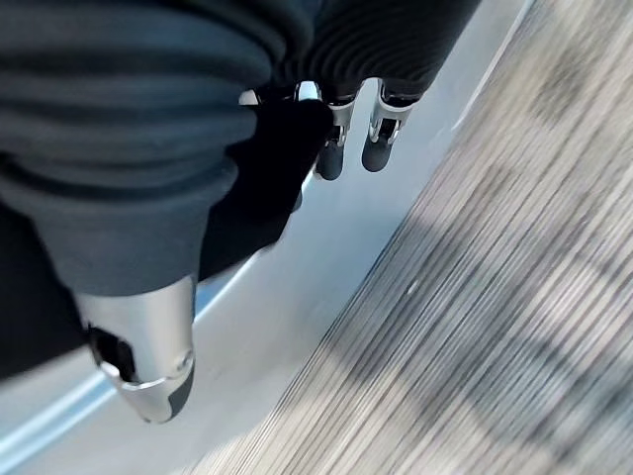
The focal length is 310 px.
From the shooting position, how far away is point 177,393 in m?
0.08

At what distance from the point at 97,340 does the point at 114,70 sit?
0.05m

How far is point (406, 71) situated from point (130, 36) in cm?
6.7

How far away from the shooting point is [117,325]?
0.204 ft

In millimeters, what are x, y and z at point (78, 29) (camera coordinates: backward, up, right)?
(-38, 28, -28)

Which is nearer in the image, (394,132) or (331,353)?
(394,132)

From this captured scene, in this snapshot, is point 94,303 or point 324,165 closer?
point 94,303

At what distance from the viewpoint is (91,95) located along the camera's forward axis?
40mm

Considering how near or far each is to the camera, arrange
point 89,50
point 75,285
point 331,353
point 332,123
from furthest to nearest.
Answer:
1. point 331,353
2. point 332,123
3. point 75,285
4. point 89,50

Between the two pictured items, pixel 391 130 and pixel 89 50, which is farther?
pixel 391 130

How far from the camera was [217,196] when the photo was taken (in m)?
0.06

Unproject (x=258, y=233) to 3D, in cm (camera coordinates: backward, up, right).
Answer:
(-11.7, 0.7, -1.6)

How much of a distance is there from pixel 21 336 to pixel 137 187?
0.159ft

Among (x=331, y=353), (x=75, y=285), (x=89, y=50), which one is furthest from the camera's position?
(x=331, y=353)

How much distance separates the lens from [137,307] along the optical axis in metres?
0.06

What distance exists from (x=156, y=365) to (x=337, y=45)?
0.275 ft

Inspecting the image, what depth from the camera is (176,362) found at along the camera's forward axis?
0.07 meters

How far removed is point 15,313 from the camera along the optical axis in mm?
64

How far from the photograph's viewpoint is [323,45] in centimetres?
7.3

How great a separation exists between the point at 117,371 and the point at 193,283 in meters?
0.02

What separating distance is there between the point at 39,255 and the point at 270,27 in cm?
6.1

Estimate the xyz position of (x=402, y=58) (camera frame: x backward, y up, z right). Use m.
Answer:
(-0.076, 0.047, 0.024)

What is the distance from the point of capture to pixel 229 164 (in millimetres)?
60
